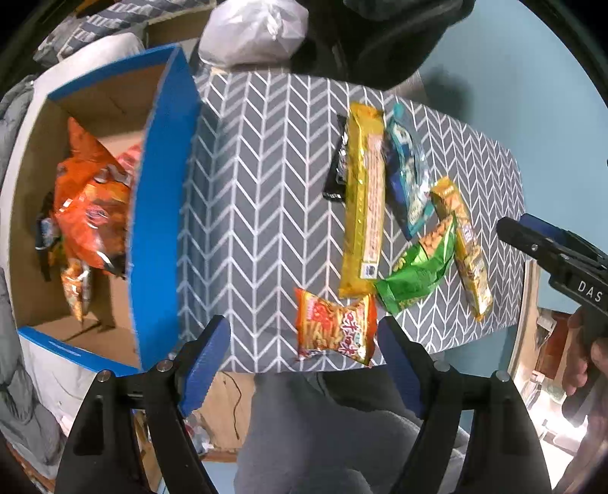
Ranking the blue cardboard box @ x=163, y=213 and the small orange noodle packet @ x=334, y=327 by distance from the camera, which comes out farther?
small orange noodle packet
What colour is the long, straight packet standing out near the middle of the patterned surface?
Golden yellow
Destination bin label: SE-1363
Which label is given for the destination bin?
The destination bin is labelled SE-1363.
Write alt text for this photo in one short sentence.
Several colourful packets lie on a patterned surface beside an open box holding more packets.
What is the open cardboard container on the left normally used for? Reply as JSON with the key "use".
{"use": "holding and storing items"}
